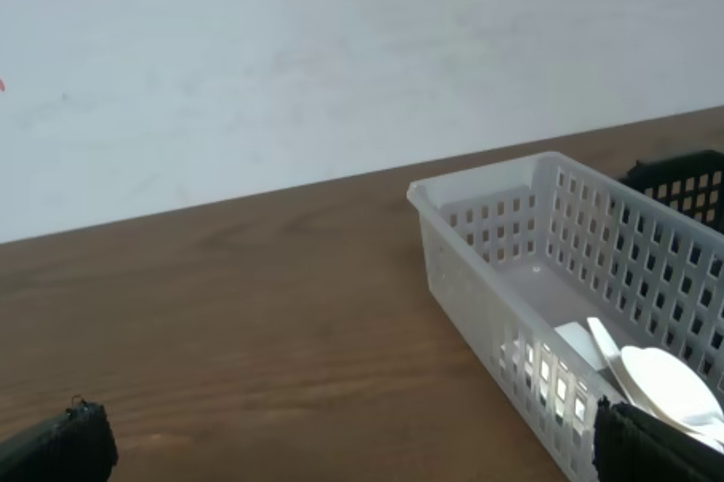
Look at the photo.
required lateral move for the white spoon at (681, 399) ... right
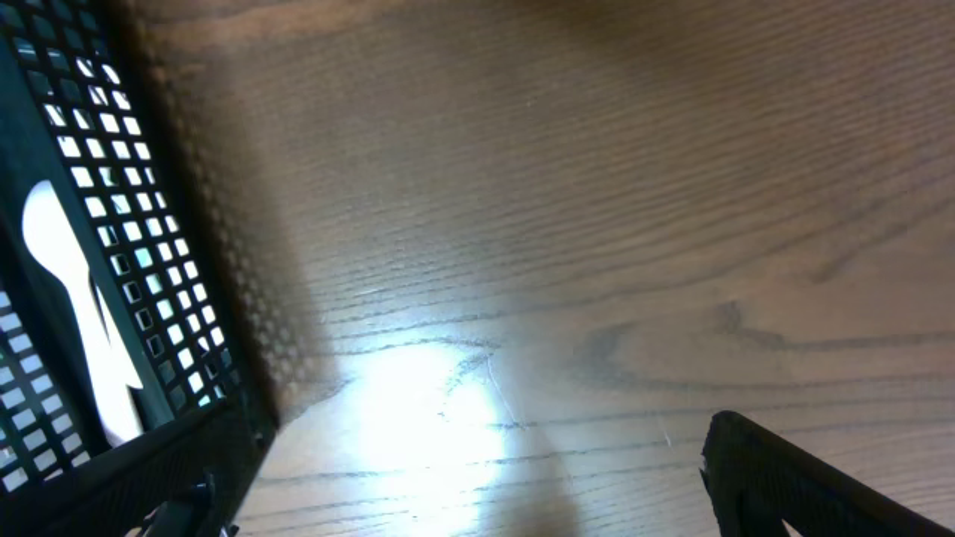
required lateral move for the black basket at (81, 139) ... left
